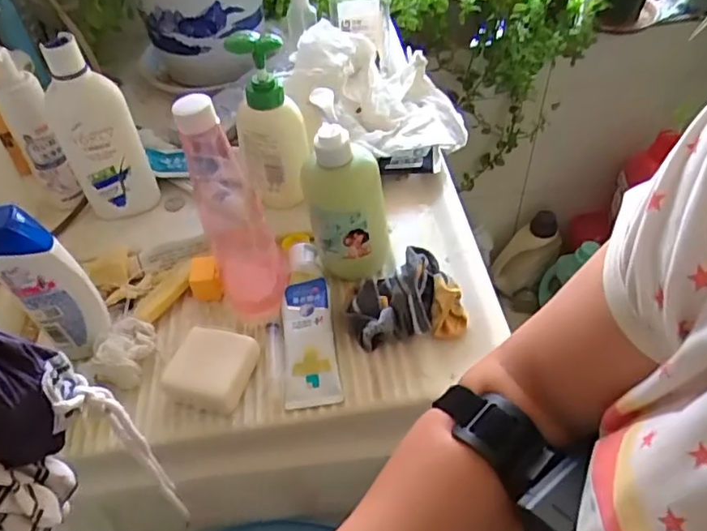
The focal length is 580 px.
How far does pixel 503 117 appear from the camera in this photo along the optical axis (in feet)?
4.589

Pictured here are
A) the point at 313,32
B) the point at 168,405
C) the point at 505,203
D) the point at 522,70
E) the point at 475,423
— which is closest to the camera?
the point at 475,423

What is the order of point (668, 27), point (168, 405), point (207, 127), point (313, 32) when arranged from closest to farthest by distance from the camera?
1. point (207, 127)
2. point (168, 405)
3. point (313, 32)
4. point (668, 27)

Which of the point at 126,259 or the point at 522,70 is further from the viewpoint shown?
the point at 522,70

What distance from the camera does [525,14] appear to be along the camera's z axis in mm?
1136

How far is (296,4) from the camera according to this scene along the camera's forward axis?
0.776 meters

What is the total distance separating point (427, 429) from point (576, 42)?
1.150 metres

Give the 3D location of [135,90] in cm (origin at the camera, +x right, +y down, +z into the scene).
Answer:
(-31.1, -25.0, 81.6)

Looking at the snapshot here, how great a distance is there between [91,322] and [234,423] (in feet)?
0.537

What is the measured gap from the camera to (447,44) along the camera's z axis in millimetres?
1186

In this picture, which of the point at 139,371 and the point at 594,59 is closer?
the point at 139,371

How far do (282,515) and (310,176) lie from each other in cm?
32.7

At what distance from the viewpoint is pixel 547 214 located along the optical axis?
164.6cm

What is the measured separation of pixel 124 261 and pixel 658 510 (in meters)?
0.517

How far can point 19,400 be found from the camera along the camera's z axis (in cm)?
26.7

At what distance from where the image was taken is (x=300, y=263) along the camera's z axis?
0.582 metres

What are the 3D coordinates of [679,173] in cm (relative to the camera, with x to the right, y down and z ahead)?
(14.6, -4.1, 26.6)

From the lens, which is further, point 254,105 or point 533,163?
point 533,163

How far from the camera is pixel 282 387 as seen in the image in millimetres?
489

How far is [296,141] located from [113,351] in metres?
0.260

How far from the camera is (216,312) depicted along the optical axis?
56.0 cm

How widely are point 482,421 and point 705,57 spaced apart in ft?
4.979

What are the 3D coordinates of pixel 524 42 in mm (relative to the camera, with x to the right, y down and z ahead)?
(343, -447, 1178)
